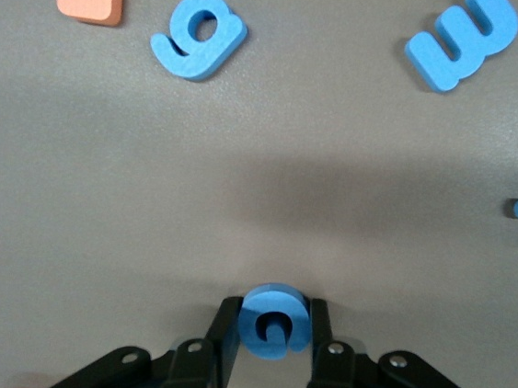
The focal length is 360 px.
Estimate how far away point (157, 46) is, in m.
0.133
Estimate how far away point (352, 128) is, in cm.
14.3
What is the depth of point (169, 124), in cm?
14.5
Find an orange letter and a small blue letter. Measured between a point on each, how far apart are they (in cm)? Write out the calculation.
Orange letter: pixel (97, 5), depth: about 13.2 cm
Small blue letter: pixel (192, 59), depth: about 13.3 cm
Difference in the image plane: about 4.0 cm
Depth difference = 13.3 - 13.2 = 0.1 cm
Straight-line distance = sqrt(difference in the image plane^2 + depth difference^2) = sqrt(4.0^2 + 0.1^2) = 4.0 cm
